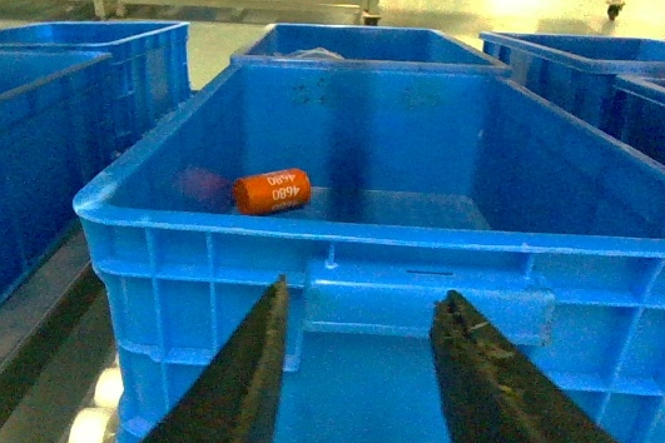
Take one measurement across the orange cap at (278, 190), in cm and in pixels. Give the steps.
Actual span ≈ 8.8 cm
Endpoints: (234, 199), (309, 185)
Span in pixels = √((309 - 234)² + (199 - 185)²) = 76 px
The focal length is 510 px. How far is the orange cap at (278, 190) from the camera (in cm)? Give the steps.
Distance = focal length · actual span / span in pixels = 510 · 8.8 / 76 = 59.1 cm
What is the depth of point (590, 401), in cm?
23.8
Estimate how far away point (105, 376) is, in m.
0.349
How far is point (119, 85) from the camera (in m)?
0.712
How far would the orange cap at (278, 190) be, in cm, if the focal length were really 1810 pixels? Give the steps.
Distance = focal length · actual span / span in pixels = 1810 · 8.8 / 76 = 209.6 cm
